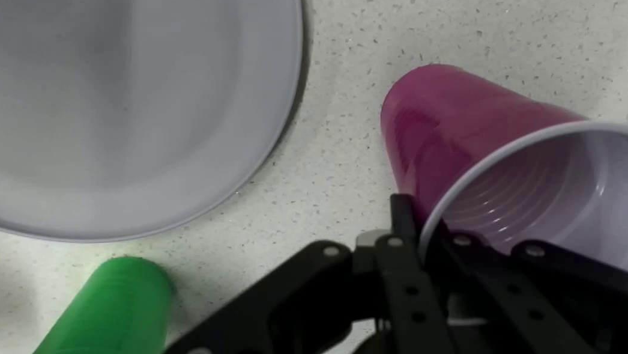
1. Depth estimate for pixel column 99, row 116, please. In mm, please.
255 mm
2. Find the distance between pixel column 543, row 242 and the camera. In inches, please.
4.8 in
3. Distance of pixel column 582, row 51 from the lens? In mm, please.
257 mm
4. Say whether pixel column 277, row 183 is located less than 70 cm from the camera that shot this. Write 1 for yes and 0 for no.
1
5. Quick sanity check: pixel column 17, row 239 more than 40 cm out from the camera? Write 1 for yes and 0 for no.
0
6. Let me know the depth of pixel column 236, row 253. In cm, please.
31.5 cm
